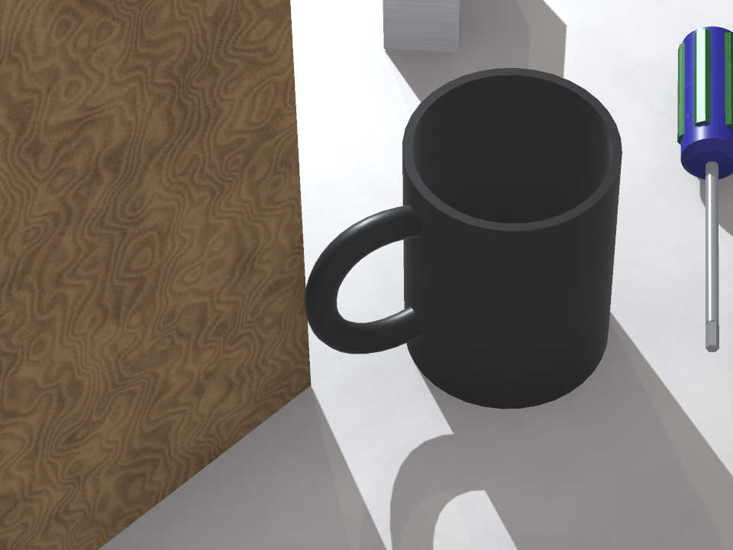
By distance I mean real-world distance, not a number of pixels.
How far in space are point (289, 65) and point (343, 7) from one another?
22.6 centimetres

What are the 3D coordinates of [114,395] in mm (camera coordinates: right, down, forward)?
(-73, 35, 831)

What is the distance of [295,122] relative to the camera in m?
0.818

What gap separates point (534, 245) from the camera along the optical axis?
0.846 metres

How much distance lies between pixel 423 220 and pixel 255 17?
11.0 centimetres

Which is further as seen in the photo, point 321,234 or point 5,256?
point 321,234

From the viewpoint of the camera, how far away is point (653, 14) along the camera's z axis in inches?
40.02

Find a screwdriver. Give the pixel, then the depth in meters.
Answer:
(707, 139), 0.950 meters

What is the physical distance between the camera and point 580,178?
2.954 feet

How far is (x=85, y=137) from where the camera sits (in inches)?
29.45

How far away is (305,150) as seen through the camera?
97.8cm

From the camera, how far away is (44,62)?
0.717 meters

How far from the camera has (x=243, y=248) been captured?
83.7 cm

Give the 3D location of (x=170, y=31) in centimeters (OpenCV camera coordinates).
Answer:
(-5.1, -6.4, 74.9)

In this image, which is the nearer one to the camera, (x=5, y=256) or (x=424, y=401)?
(x=5, y=256)

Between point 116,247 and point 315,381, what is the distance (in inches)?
5.64

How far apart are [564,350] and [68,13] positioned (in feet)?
0.790
